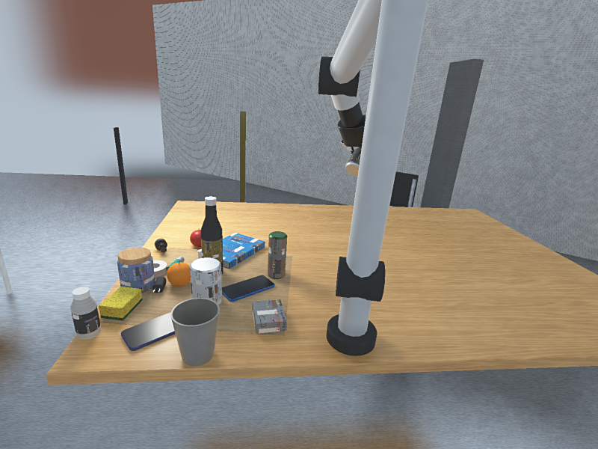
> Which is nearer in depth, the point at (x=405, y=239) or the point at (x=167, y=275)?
point at (x=167, y=275)
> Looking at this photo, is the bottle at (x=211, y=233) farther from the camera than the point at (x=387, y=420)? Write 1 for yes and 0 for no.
0
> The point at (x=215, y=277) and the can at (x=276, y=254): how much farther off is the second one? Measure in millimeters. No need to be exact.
147
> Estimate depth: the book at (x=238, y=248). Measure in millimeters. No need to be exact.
1108
